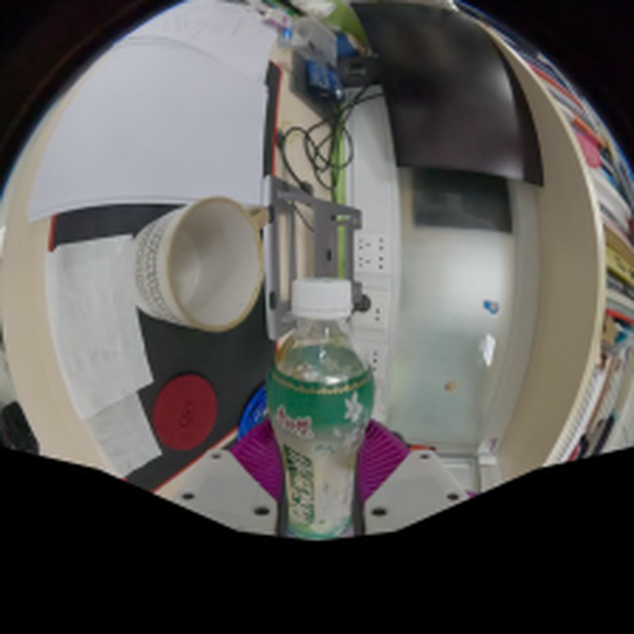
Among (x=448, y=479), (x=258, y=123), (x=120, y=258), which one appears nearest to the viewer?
(x=448, y=479)

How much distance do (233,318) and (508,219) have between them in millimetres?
541

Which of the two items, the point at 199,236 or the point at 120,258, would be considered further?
the point at 199,236

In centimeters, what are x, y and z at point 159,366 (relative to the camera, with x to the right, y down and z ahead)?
(-14.3, 4.6, 18.8)

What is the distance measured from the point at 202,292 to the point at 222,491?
0.559 feet

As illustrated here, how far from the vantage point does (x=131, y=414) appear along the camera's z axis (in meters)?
0.155

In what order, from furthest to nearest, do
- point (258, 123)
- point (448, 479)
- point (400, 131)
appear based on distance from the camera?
point (400, 131)
point (258, 123)
point (448, 479)

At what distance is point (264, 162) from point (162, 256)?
0.799ft

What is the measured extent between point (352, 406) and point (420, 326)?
45.7cm

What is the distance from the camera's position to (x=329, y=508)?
0.123 metres

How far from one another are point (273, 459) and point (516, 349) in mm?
544

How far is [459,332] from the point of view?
47.1cm

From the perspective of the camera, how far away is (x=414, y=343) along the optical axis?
0.520m

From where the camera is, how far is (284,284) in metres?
0.364

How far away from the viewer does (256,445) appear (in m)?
0.108

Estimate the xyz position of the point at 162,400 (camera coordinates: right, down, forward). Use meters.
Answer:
(-0.145, 0.079, 0.189)

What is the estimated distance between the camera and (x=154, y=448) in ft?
0.568

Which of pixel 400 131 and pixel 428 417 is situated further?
pixel 428 417

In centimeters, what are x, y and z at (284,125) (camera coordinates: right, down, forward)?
(-5.4, -30.8, 30.9)

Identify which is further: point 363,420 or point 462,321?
point 462,321

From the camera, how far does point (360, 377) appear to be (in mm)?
106

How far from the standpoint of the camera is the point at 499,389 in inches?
16.99

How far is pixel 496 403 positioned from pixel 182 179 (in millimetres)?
686
